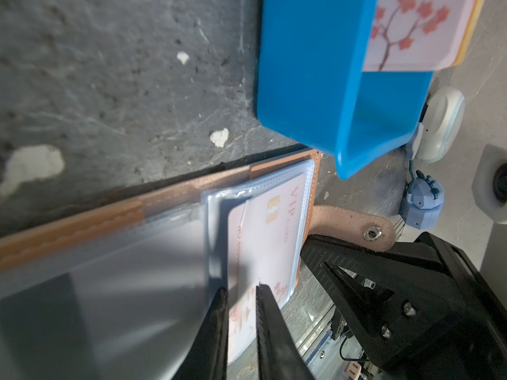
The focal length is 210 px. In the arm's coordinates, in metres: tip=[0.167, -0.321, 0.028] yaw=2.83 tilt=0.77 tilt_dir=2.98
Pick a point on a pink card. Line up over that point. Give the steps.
Pink card: pixel (265, 237)
Where the gripper would land: (230, 289)
Offset right in the picture ≈ 0.023 m
Offset up in the picture ≈ 0.017 m
Picture right, in the arm's axes = (cos(yaw), sin(yaw)) = (cos(2.83), sin(2.83)) = (-0.952, 0.307)
Picture up, in the arm's axes = (-sin(yaw), cos(yaw)) = (-0.307, -0.952)
Move = offset right * picture right + offset up * picture up = 0.023 * (-0.952, 0.307) + 0.017 * (-0.307, -0.952) = (-0.027, -0.009) m
New position = tip + move = (0.167, -0.321) + (-0.027, -0.009) = (0.140, -0.330) m
Distance to move = sqrt((-0.027)^2 + (-0.009)^2) = 0.028 m
Lined up already (within 0.02 m)? 0.028 >= 0.02, so no
